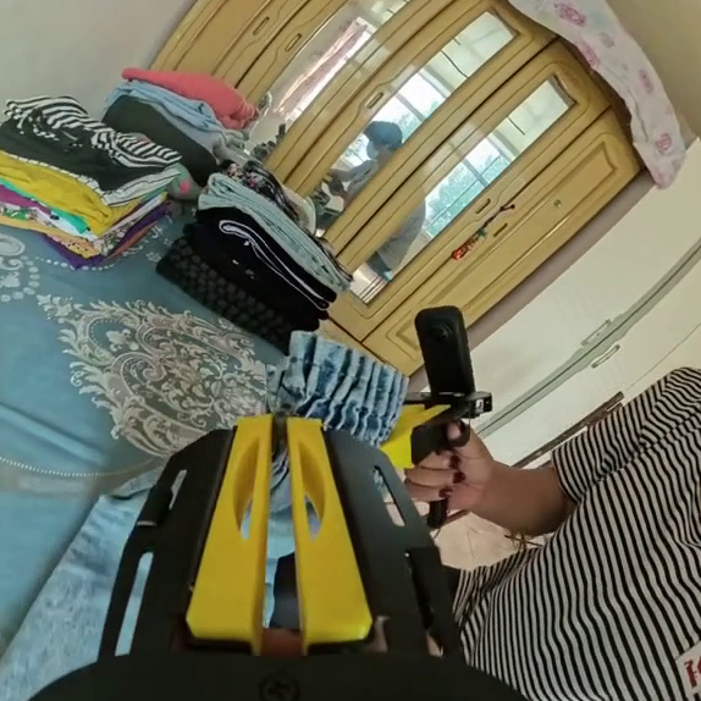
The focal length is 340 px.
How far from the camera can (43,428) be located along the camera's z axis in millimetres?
412

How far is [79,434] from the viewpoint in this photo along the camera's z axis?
459mm

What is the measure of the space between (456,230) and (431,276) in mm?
332

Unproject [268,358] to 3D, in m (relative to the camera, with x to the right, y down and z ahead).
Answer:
(-0.242, 0.019, 1.000)

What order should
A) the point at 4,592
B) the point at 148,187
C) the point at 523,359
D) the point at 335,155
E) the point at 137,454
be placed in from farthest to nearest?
the point at 523,359 → the point at 335,155 → the point at 148,187 → the point at 137,454 → the point at 4,592

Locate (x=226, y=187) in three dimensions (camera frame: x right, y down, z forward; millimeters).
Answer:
(-324, -477, 892)

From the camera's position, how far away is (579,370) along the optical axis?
102.00 inches

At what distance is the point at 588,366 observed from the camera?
2562mm

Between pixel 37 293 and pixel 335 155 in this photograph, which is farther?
pixel 335 155

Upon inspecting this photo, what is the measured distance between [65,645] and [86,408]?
0.42m

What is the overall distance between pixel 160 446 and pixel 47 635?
1.305ft

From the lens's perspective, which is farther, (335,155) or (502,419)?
(502,419)

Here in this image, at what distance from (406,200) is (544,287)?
1.05 m

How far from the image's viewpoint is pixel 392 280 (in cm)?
223.5

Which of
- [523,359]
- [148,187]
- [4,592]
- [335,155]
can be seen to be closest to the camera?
[4,592]

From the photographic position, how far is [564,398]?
109.58 inches

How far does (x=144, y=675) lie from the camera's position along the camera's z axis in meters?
0.03

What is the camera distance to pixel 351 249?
206.8 centimetres

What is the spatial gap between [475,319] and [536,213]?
81.8 cm

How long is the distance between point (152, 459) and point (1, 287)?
56.1 centimetres

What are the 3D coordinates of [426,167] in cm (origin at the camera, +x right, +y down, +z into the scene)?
(45.3, -103.2, 183.2)

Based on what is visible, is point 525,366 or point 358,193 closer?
point 358,193

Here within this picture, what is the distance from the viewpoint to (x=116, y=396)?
571mm
